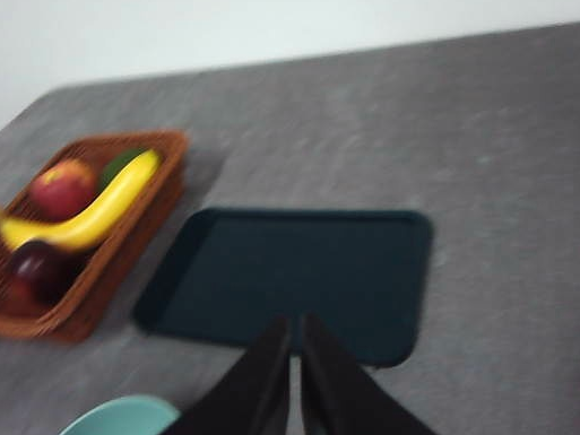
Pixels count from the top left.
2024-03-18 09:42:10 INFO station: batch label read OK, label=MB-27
Question: Is the spot at pixel column 240, row 83 farther from the camera than the spot at pixel column 236, row 419? (yes/no)
Answer: Yes

Question: Does the spot at pixel column 61, row 118 sit beyond the 2 metres mark from the camera? (yes/no)
Answer: No

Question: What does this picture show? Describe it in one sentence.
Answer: A dark gripper reaches over a grey surface holding a dark rectangular tray, a brown basket of fruit and part of a light teal round object.

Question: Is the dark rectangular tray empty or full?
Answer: It is empty.

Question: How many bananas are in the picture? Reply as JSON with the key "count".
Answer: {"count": 1}

Question: How far does the camera sit from the dark tray near column 295, row 267? In m, please. Round it.
Answer: 0.48 metres

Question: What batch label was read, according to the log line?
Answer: The batch label read was MB-27.

Question: Give me the depth of the spot at pixel column 578, row 144. In m, please. Round it.
Answer: 0.49 metres

